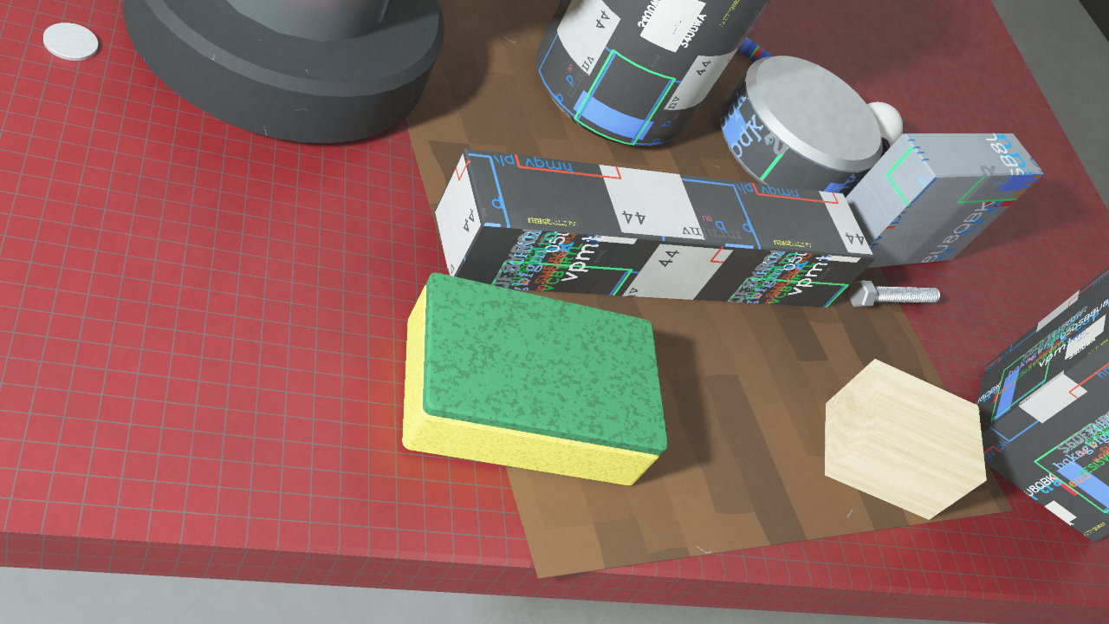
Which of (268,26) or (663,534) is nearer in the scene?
(663,534)

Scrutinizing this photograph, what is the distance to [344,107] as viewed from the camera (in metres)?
0.43

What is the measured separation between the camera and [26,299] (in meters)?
0.35

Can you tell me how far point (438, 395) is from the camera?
358 millimetres

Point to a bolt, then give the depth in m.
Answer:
(878, 294), 0.528 m

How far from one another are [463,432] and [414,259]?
0.09 metres

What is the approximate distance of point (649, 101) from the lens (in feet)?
1.65

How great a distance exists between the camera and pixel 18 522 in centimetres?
31.1

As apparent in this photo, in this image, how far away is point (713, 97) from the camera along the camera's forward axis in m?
0.59

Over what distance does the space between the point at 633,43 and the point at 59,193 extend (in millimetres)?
250

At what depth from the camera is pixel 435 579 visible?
37.1cm

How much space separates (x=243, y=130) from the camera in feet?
1.44

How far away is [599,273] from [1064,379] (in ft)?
0.67

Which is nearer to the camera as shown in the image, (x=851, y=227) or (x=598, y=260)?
(x=598, y=260)

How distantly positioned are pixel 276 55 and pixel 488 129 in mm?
113

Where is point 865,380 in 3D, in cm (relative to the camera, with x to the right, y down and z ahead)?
(13.3, 2.9, 45.2)

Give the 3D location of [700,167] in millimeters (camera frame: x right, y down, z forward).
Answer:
(76, -75, 547)

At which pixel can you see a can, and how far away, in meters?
(800, 126), 0.542 meters

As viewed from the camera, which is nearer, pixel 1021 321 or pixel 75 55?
pixel 75 55
